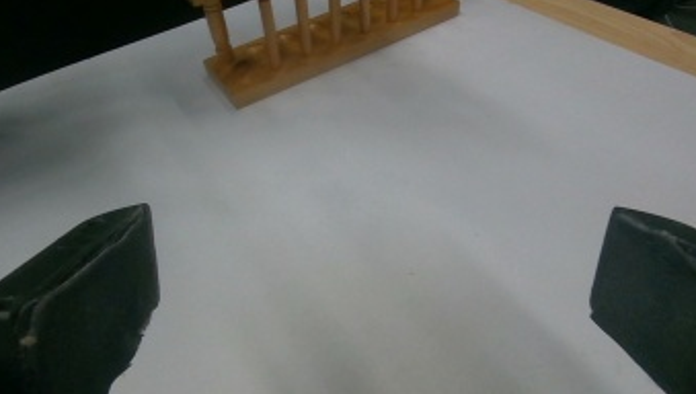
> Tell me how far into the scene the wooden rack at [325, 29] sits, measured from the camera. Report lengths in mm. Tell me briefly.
It's about 409 mm away.
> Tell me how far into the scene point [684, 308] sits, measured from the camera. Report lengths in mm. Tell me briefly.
It's about 71 mm away.
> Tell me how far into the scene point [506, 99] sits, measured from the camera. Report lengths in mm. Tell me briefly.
It's about 349 mm away.
